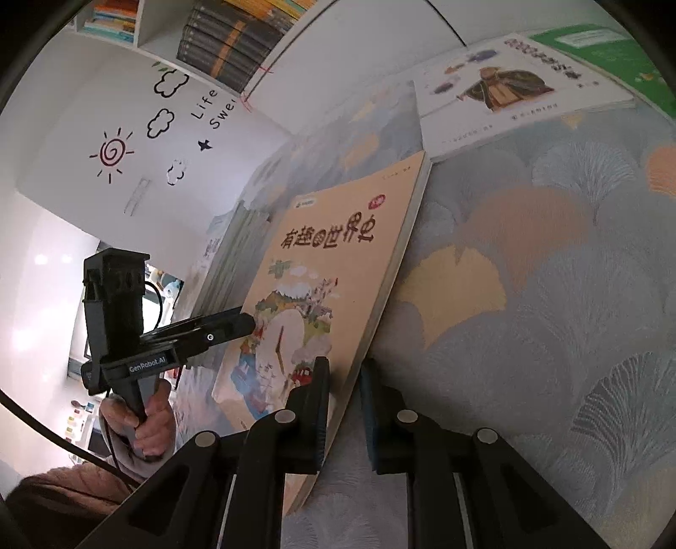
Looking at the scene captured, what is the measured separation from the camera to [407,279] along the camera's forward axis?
0.120 m

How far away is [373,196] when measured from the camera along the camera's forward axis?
0.161 meters

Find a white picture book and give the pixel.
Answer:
[507,93]

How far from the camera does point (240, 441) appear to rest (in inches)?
2.69

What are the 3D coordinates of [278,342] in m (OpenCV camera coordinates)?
(-0.042, 0.032, 0.171)

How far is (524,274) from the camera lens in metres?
0.077

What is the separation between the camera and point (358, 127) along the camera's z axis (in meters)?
0.263

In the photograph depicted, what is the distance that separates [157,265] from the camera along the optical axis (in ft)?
4.325

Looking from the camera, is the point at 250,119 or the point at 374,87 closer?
the point at 374,87

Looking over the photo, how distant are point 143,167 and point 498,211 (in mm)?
1835

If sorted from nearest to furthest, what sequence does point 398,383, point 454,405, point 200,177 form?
point 454,405 < point 398,383 < point 200,177

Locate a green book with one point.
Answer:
(600, 51)

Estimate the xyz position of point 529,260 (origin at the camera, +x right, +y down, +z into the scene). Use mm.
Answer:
(70, -13, 76)

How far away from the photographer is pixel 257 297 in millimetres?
227

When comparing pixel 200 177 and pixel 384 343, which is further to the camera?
pixel 200 177

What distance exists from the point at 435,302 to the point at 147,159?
1844 mm

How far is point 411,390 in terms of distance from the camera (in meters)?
0.095

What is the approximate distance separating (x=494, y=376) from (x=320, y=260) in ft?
0.433

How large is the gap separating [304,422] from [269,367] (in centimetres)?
9.6
